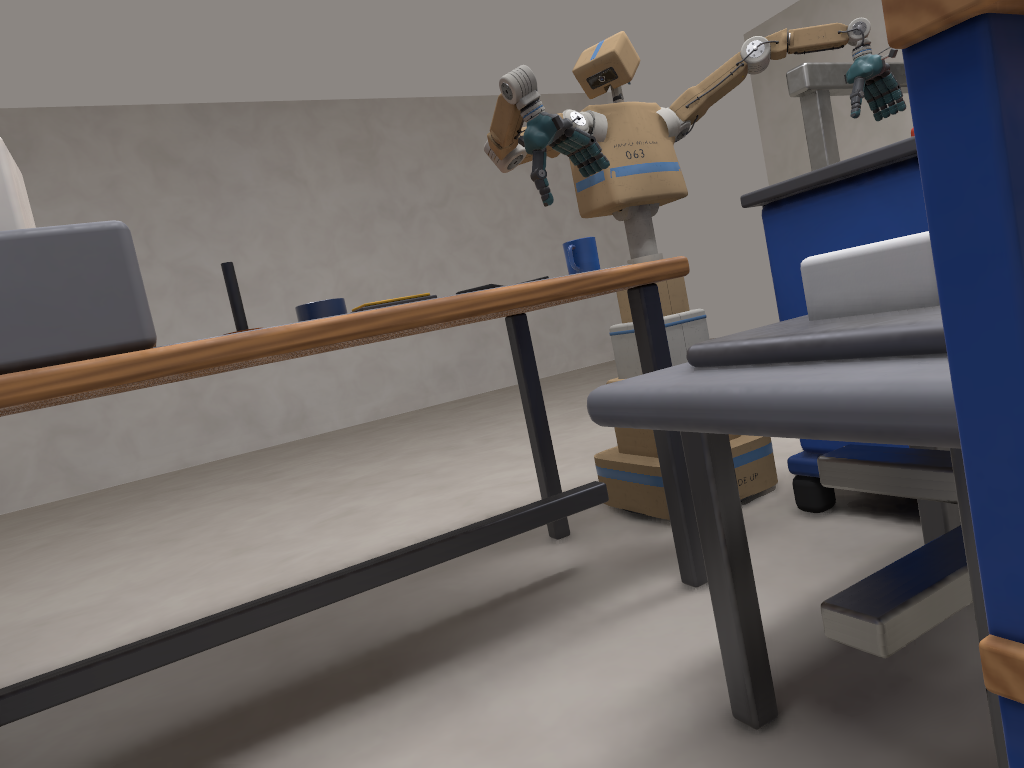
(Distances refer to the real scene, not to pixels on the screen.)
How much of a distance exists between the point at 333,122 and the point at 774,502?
22.761 ft

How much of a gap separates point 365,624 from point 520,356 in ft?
3.12

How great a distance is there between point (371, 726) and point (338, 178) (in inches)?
280.86

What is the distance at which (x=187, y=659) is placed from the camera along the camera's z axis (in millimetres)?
1960

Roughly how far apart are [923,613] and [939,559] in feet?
0.45

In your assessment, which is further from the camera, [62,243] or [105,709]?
[105,709]

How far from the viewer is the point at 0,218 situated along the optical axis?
1317 mm

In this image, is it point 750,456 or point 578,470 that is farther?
point 578,470

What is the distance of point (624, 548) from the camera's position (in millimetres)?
2130

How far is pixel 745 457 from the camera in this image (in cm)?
232.2

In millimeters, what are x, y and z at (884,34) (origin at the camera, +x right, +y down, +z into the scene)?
(3200, -3002, 5889)

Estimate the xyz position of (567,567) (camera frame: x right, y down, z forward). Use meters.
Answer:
(0.168, 0.554, 2.069)

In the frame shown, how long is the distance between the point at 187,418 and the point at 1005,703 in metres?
7.44

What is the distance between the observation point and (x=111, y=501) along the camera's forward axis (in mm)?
5541

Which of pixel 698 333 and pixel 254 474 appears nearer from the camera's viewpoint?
pixel 698 333

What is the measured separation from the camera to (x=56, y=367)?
3.496ft

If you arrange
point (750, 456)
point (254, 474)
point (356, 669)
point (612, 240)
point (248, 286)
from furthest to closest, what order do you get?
point (612, 240) > point (248, 286) > point (254, 474) > point (750, 456) > point (356, 669)

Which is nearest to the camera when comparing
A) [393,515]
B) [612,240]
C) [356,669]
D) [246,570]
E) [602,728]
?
[602,728]

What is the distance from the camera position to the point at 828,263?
1.04 meters

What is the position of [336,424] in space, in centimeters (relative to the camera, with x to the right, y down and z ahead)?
(-194.7, 44.9, 760.5)

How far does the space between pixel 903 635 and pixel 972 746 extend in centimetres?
25.0

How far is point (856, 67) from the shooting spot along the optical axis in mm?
2293

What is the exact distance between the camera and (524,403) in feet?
7.61
